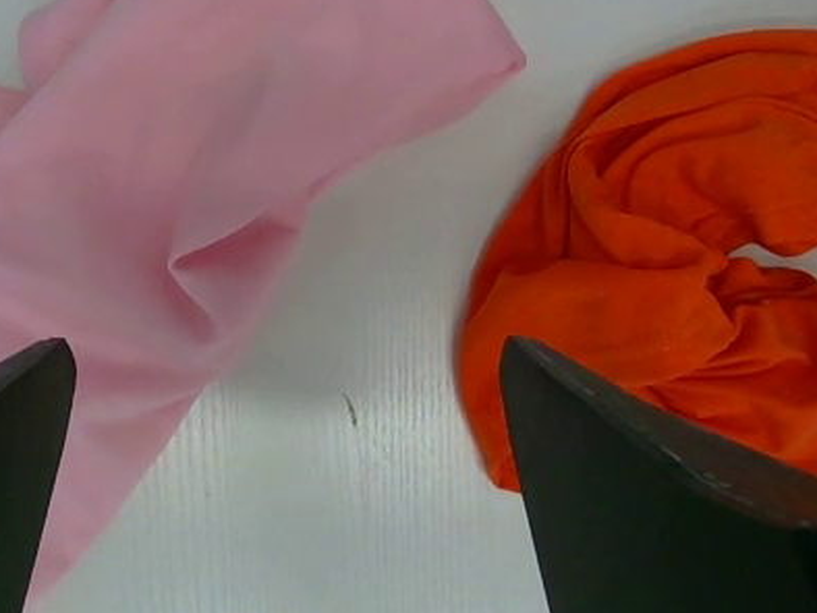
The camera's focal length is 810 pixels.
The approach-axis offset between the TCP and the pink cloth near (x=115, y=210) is 13cm.
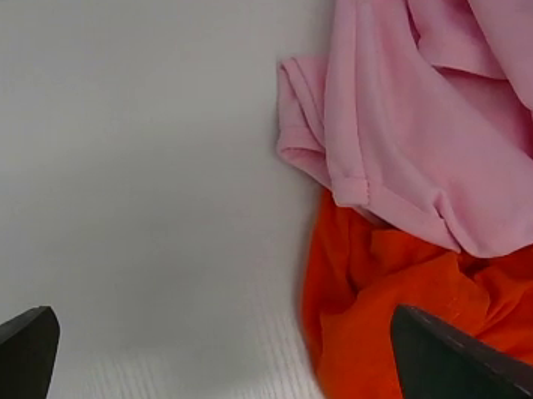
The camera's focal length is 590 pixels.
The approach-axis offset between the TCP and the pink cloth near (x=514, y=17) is 19cm.
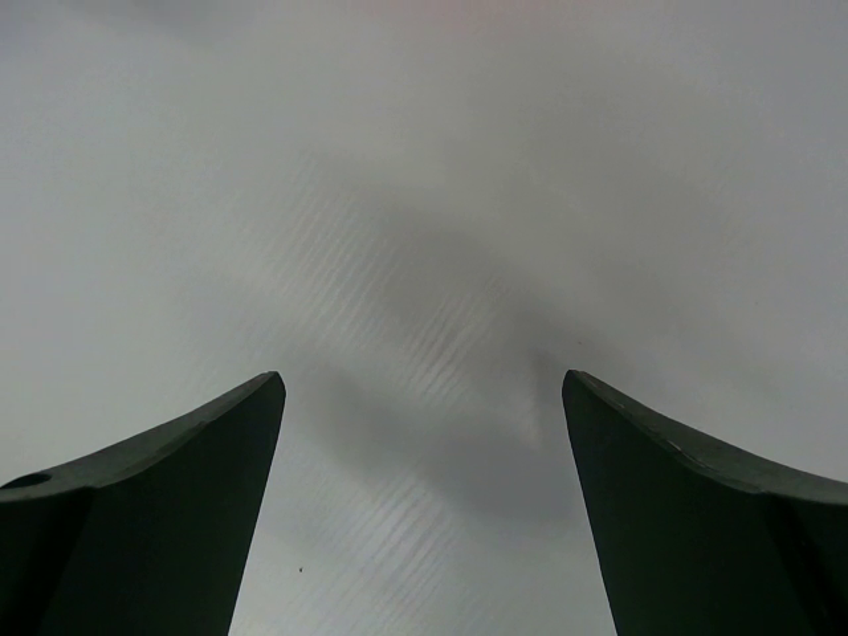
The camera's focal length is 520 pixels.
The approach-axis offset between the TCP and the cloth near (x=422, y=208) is 8cm.
